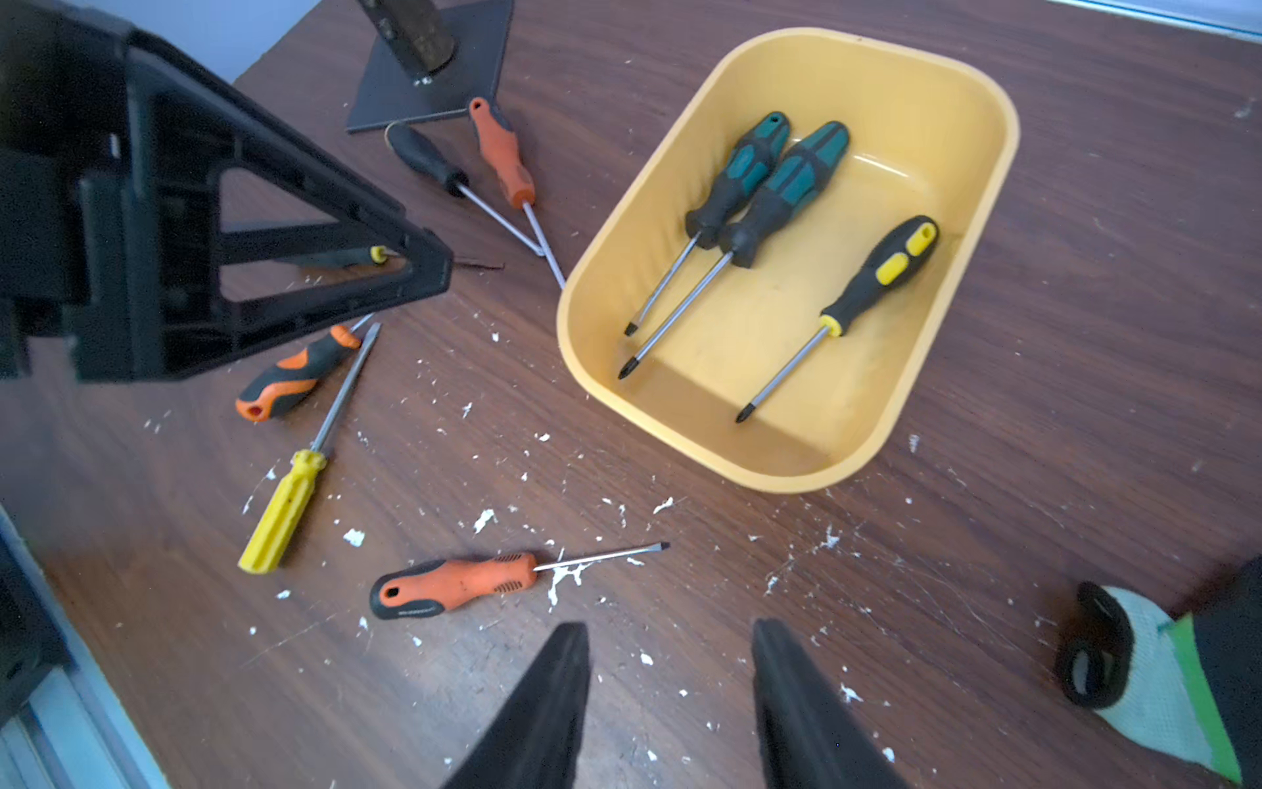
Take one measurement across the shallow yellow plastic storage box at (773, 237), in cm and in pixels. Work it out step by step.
Real span ≈ 17.1 cm
Opposite edges: (639, 174), (943, 317)
Apparent span = √((943 − 639)² + (317 − 174)²) = 336 px
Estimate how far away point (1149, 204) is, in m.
0.267
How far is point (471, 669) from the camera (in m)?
0.237
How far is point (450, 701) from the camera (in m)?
0.233
